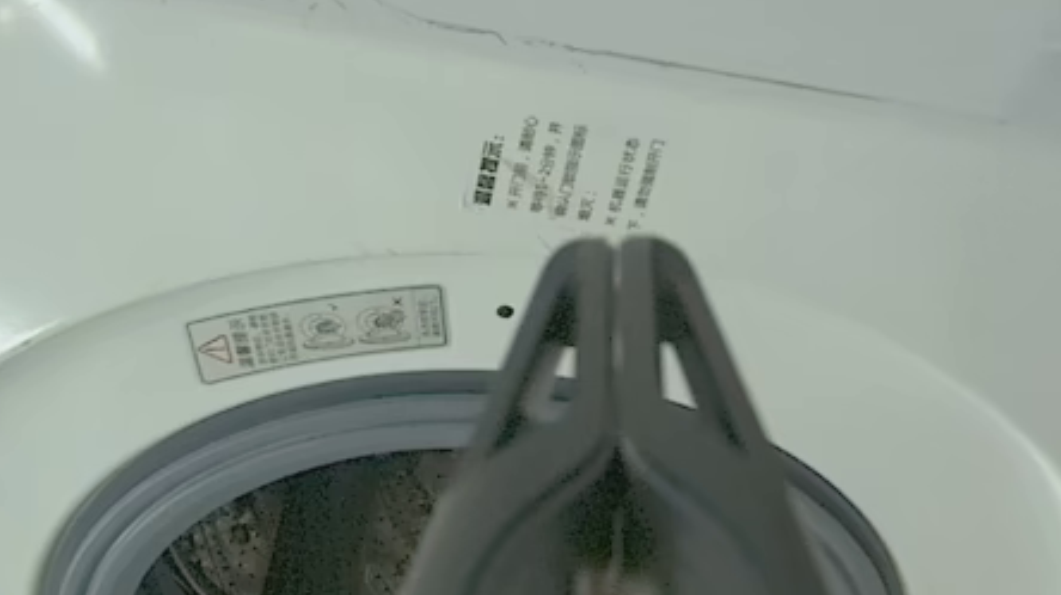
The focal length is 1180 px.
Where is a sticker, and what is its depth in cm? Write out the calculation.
Location: (309, 330)
Endpoints: (192, 351), (442, 312)
Apparent span = √((442 - 192)² + (351 - 312)²) = 253 px
Physical span ≈ 8.1 cm
Depth = focal length × physical span / apparent span = 1180 × 8.1 / 253 = 37.8 cm
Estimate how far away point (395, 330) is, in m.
0.371
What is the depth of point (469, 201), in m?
0.318
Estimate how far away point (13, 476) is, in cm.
40.2
